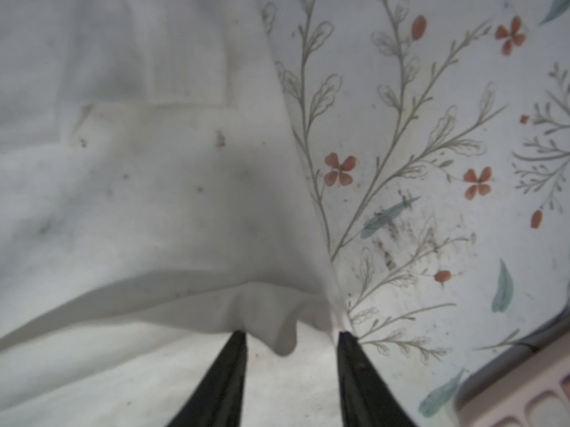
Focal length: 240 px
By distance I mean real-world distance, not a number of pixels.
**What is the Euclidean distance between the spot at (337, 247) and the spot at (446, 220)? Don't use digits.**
Five centimetres

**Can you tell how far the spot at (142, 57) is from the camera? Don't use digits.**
Eight centimetres

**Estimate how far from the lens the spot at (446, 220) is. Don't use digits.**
Ten centimetres

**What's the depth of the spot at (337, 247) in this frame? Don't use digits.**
Ten centimetres

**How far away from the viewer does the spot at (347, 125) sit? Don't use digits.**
Nine centimetres

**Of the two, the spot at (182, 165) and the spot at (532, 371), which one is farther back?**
The spot at (532, 371)

